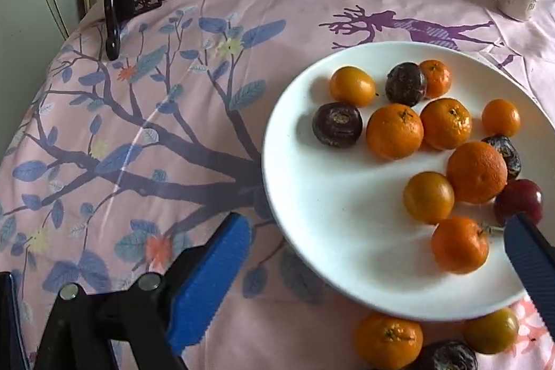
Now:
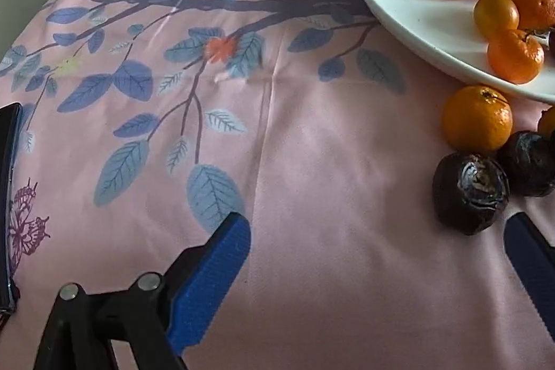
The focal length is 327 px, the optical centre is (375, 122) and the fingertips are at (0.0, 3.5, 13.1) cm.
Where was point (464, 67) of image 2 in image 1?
[369, 302]
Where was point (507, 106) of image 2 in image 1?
[414, 337]
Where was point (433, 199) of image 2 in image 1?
out of view
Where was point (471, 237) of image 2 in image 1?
out of view
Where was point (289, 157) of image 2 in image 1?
out of view
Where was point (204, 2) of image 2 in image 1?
[140, 183]
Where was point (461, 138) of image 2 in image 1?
[370, 359]
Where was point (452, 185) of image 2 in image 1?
out of view
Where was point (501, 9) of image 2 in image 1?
[431, 199]
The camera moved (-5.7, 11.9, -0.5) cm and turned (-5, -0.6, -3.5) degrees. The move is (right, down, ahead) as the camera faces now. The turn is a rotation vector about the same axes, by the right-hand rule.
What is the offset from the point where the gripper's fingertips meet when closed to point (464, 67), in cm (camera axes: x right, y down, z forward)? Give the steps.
Same point in image 1: (369, 302)
Lens distortion: too large to triangulate
Depth ≈ 17.8 cm
Right of the camera ≈ 5.0 cm
Down from the camera ≈ -3.1 cm
Offset = (right, down, depth) - fingertips = (5.0, -3.1, 17.8) - (0.0, 3.5, 13.1) = (5.0, -6.6, 4.7) cm
Between the fingers? no
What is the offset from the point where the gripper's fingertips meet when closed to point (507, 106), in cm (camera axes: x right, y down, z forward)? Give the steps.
Same point in image 1: (414, 337)
Lens distortion: too large to triangulate
Depth ≈ 17.2 cm
Right of the camera ≈ 7.3 cm
Down from the camera ≈ -0.9 cm
Offset = (right, down, depth) - fingertips = (7.3, -0.9, 17.2) - (0.0, 3.5, 13.1) = (7.3, -4.4, 4.1) cm
Between the fingers? no
